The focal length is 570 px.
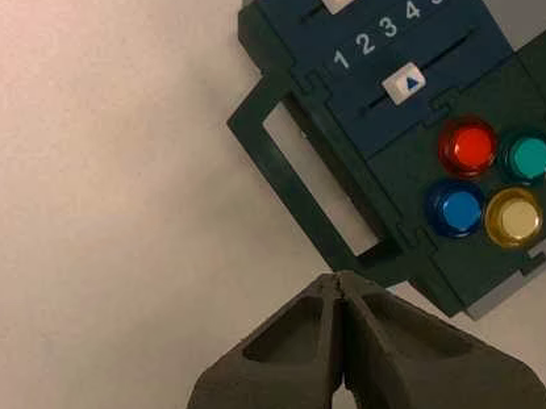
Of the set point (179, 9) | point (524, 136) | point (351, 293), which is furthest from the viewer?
point (179, 9)

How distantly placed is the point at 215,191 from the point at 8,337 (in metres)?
0.166

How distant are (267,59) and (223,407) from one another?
0.235 m

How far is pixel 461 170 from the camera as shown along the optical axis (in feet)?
0.963

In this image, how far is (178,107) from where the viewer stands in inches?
14.60

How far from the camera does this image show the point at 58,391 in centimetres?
38.7

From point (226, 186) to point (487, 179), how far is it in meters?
0.164

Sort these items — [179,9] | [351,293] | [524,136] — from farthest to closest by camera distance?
[179,9] > [524,136] > [351,293]

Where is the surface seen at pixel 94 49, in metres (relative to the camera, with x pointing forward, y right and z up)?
(0.364, -0.113, 0.098)

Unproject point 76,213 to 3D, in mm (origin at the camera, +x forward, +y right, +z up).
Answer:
(375, -126, -6)

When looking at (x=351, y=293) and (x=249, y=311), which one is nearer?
(x=351, y=293)

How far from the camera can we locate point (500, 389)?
77 millimetres

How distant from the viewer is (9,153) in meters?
0.368

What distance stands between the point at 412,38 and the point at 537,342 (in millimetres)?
250

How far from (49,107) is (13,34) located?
0.049 meters

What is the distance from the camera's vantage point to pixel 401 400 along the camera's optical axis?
8.2 cm

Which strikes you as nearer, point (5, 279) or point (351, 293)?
point (351, 293)

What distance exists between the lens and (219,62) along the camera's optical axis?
369mm

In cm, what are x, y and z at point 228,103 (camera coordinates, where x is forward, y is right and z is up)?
(37.2, -2.9, 6.6)

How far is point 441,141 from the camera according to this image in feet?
0.962

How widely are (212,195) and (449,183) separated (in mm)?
156

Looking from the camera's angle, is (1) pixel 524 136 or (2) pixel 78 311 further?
(2) pixel 78 311

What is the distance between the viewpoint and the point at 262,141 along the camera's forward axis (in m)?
0.290
